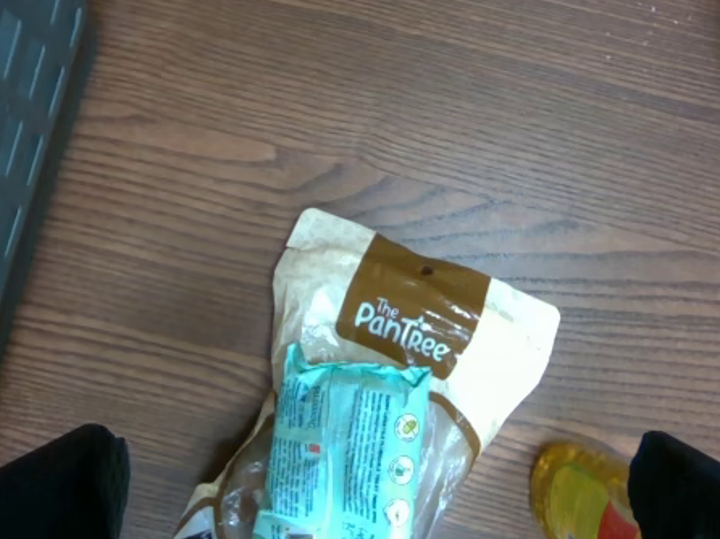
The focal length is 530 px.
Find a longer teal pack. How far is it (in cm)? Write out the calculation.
Pixel: (344, 449)
Opposite edges: (270, 451), (422, 471)
Apparent span = √((422 − 270)² + (471 − 451)²) = 153 px
Physical span ≈ 7.2 cm
Distance from the camera = focal length × physical span ÷ apparent span = 530 × 7.2 ÷ 153 = 24.9 cm
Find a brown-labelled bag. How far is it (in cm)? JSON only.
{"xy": [409, 325], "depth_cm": 26.9}
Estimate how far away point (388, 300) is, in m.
0.271
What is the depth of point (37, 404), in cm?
29.1
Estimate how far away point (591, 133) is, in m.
0.323
